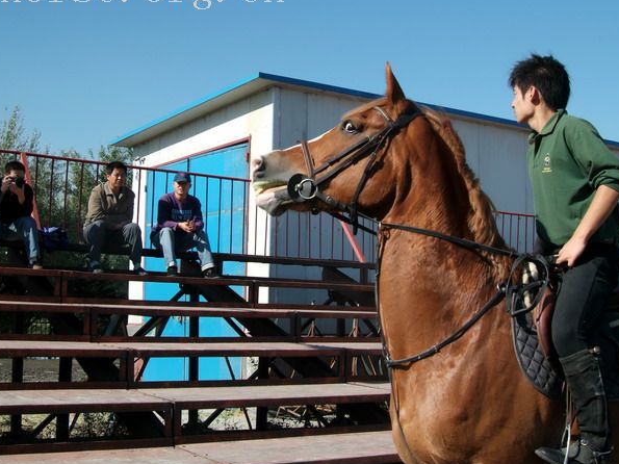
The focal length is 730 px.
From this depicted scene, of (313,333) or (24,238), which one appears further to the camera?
(313,333)

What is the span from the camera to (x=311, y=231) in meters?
12.3

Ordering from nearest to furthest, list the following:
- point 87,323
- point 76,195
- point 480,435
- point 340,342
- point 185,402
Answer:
point 480,435 < point 185,402 < point 87,323 < point 340,342 < point 76,195

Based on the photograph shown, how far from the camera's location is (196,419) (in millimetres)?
7815

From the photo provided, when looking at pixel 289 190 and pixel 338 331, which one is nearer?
pixel 289 190

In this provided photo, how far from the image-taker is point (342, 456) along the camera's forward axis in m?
5.29

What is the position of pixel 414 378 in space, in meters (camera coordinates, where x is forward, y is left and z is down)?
(3.25, -0.47, 0.66)

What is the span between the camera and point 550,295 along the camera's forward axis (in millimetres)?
3324

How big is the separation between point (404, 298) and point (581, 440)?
0.99 metres

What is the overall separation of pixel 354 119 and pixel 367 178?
31 cm

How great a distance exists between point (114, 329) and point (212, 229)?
13.7ft

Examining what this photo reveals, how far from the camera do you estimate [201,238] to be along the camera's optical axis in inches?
356

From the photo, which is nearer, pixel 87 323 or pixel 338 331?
pixel 87 323

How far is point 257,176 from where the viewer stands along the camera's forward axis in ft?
11.5

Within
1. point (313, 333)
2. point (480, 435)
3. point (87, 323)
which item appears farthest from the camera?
point (313, 333)

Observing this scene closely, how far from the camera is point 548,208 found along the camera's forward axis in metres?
3.50

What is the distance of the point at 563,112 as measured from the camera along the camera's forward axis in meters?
3.51

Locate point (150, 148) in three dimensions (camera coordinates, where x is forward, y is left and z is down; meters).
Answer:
(16.34, 3.57, -1.88)

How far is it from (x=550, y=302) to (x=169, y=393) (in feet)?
12.1

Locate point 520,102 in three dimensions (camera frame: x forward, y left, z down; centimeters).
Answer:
(364, -106, -65)

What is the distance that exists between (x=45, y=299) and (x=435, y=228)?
5.08 m

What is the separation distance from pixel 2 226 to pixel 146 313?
187 cm

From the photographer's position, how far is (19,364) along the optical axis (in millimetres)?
7199
